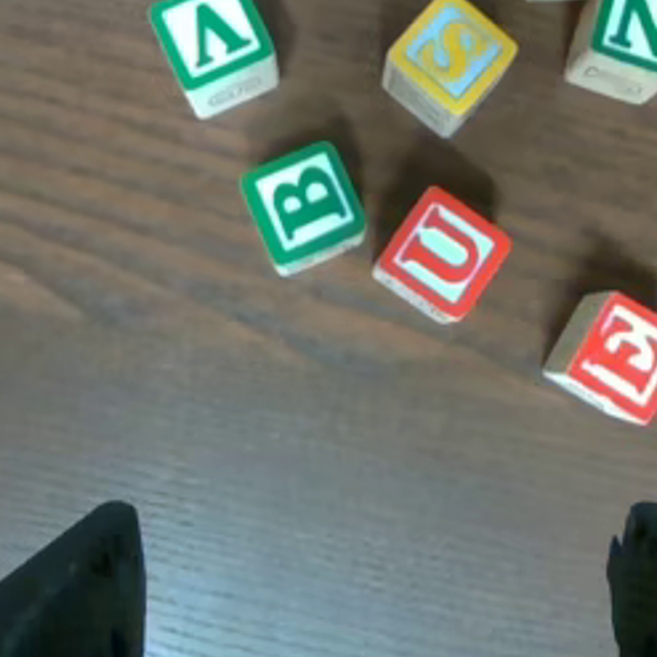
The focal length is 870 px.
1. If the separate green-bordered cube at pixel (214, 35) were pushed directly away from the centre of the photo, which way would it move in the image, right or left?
left
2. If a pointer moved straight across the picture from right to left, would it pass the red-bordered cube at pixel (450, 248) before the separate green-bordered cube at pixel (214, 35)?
yes
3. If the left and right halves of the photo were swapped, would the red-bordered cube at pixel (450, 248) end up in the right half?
no
